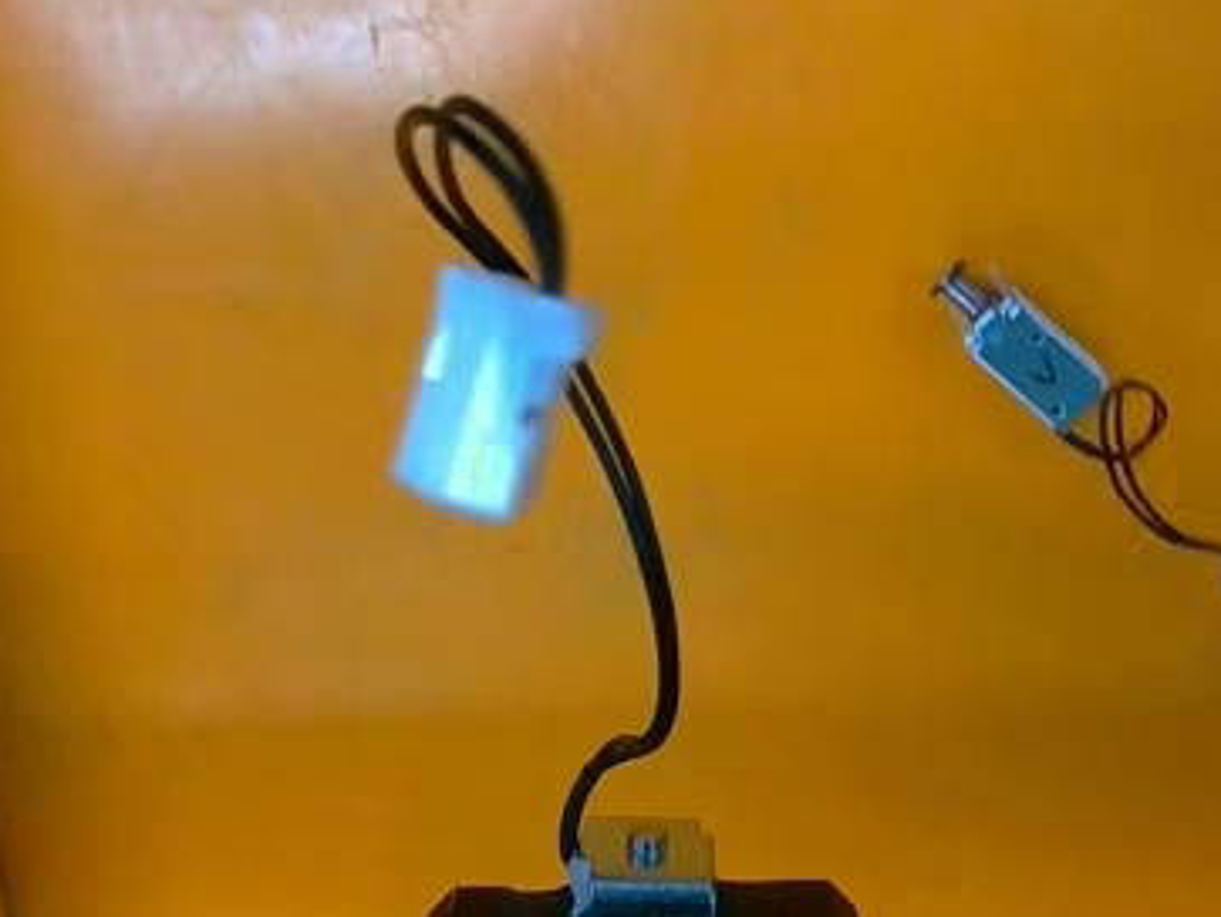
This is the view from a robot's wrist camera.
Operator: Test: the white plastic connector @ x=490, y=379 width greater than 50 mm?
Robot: no
